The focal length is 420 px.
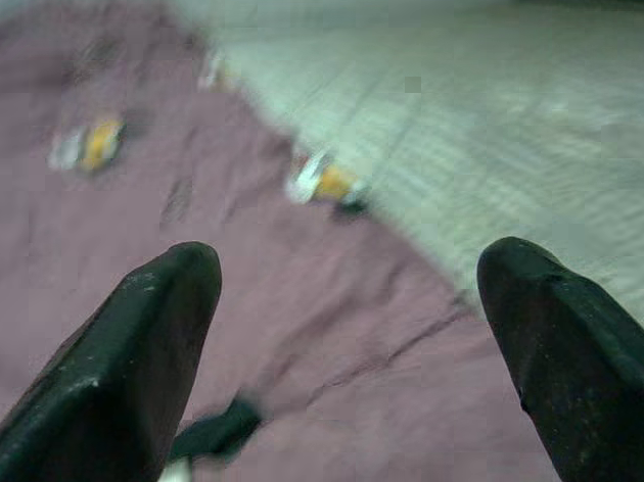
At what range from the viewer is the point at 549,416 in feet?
0.241

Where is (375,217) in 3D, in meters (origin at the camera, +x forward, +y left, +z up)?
(0.357, -0.046, 0.020)

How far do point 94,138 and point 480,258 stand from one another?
0.575m

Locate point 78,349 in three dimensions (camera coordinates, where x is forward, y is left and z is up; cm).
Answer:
(6.2, 3.6, -1.6)

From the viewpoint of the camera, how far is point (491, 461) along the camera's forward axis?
0.595ft

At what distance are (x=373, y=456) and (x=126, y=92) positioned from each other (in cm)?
69.8

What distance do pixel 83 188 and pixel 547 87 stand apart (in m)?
0.668

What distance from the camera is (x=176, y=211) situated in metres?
0.386

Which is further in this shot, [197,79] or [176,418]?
[197,79]

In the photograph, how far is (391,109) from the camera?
23.94 inches

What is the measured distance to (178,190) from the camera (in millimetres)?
419

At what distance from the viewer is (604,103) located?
0.572 meters

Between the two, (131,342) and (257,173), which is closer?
(131,342)

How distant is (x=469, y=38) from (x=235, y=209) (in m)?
0.804

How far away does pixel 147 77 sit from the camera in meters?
0.748

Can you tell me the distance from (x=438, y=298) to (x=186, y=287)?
0.203 m

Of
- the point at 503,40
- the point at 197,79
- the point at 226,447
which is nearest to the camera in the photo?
the point at 226,447

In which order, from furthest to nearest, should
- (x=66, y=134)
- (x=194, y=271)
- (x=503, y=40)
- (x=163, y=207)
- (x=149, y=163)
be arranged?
(x=503, y=40), (x=66, y=134), (x=149, y=163), (x=163, y=207), (x=194, y=271)

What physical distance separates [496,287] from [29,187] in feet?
1.715

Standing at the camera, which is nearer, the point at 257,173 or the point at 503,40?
the point at 257,173

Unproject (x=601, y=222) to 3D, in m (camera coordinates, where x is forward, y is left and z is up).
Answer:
(0.360, -0.244, 0.017)

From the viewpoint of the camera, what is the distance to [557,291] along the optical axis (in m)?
0.071

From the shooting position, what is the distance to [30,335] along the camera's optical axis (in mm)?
274
